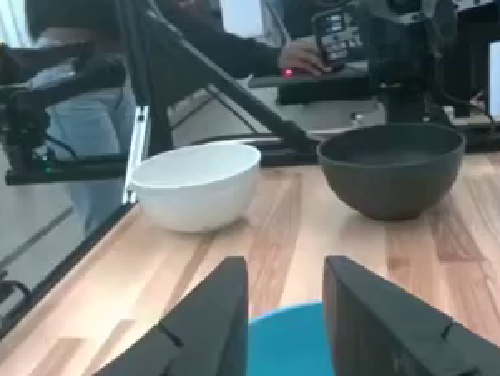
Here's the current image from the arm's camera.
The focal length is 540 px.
From the viewpoint of this photo, the black top bowl at (406, 182) is 19.9 inches away.
The black top bowl at (406, 182) measures 5.0 inches across.
